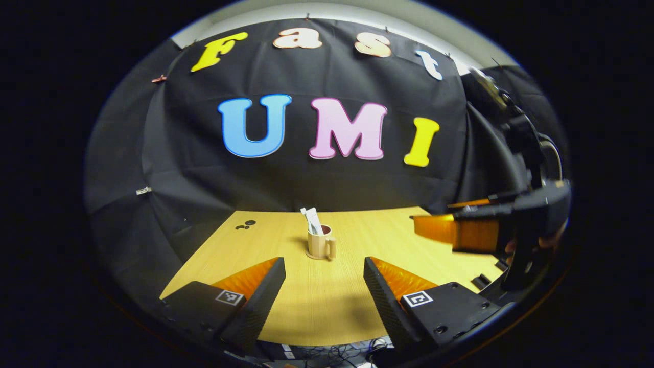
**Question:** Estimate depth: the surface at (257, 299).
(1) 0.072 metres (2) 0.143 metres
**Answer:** (1) 0.072 metres

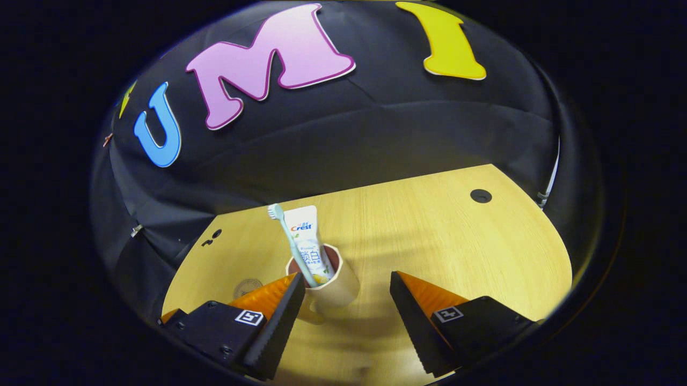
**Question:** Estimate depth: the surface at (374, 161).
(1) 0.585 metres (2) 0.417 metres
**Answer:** (2) 0.417 metres

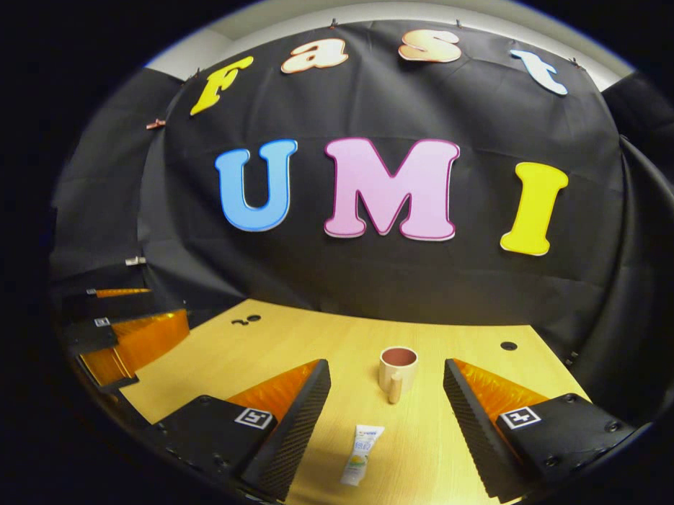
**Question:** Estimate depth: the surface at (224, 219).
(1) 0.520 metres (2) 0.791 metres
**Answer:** (2) 0.791 metres

